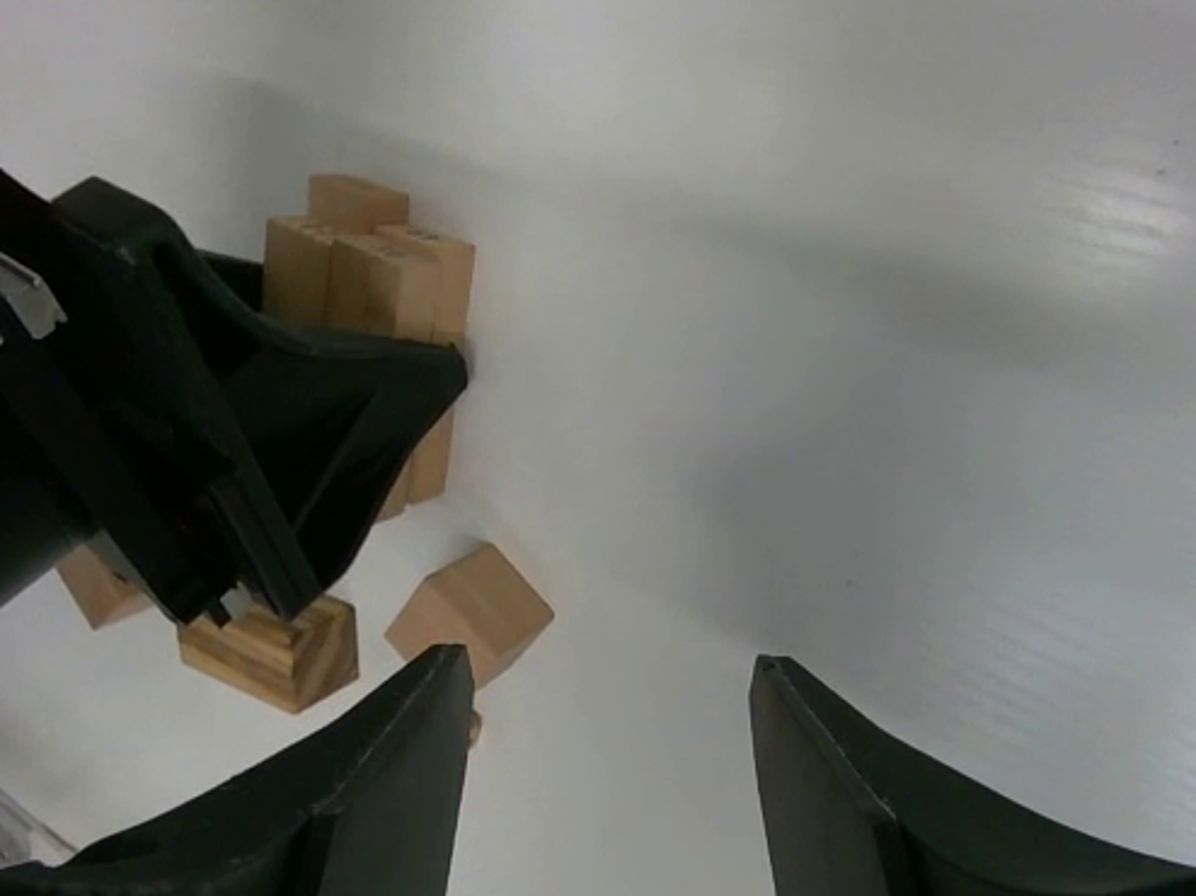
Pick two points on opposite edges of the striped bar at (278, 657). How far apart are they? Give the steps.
Real span ≈ 6.0 cm
Edges: (192, 666), (356, 650)
Span in the image = √((356 − 192)² + (666 − 650)²) = 165 px
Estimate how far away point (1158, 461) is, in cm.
18.7
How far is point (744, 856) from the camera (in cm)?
27.1
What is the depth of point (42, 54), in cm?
32.3
